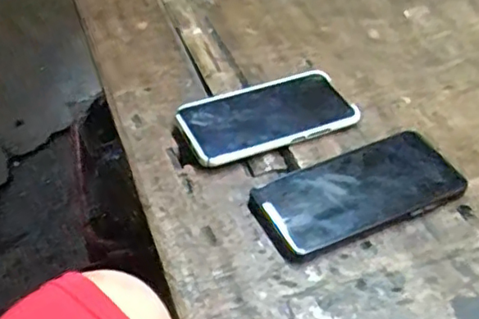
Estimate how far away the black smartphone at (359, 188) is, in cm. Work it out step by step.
Edge pixels: (265, 232), (445, 159)
True span across the view ≈ 16.2 cm
Apparent span = √((445 - 265)² + (232 - 159)²) = 194 px
Focal length ≈ 610 px
Distance from the camera = focal length × true span / apparent span = 610 × 16.2 / 194 = 50.9 cm
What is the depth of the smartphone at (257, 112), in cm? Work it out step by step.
Edge pixels: (191, 149), (353, 104)
True span across the view ≈ 15.5 cm
Apparent span = √((353 - 191)² + (149 - 104)²) = 168 px
Distance from the camera = focal length × true span / apparent span = 610 × 15.5 / 168 = 56.3 cm
